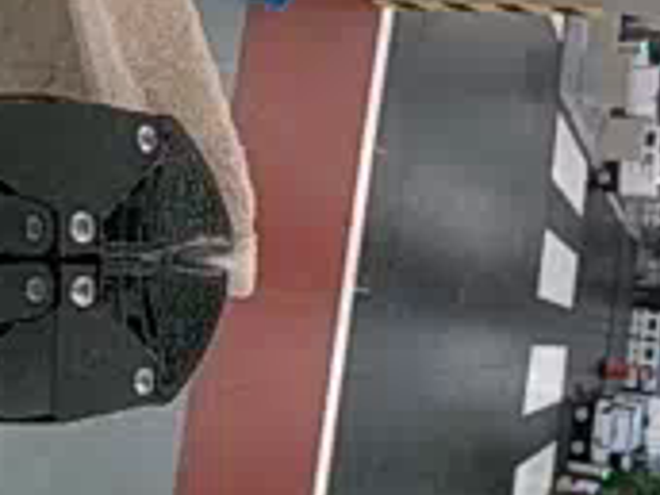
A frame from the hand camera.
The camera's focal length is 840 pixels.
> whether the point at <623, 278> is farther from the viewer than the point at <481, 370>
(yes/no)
Yes
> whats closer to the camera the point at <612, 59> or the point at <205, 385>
Looks like the point at <205, 385>.
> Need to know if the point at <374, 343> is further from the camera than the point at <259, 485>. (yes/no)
Yes
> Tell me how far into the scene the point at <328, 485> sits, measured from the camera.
3.07 m or so.
